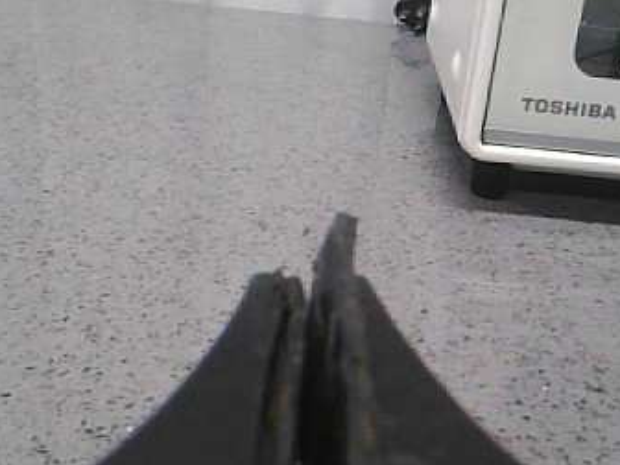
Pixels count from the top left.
[INFO] sensor-to-spot at pixel x=508, y=408 distance: 28.2 cm
[INFO] the spot at pixel x=288, y=301 camera depth: 11.7 cm
[INFO] depth reading for the spot at pixel x=251, y=155: 45.2 cm
[INFO] the spot at pixel x=393, y=286 camera distance: 34.4 cm
[INFO] closer to viewer the spot at pixel x=11, y=183 vs the spot at pixel x=126, y=268: the spot at pixel x=126, y=268
[INFO] estimated depth of the spot at pixel x=65, y=462: 24.5 cm
